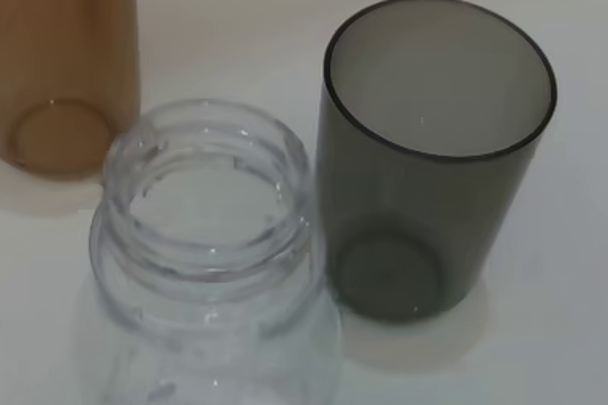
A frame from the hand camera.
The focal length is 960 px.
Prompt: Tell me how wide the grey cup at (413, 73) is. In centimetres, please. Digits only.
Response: 6.8

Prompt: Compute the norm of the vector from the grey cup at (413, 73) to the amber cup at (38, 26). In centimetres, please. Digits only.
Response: 13.0

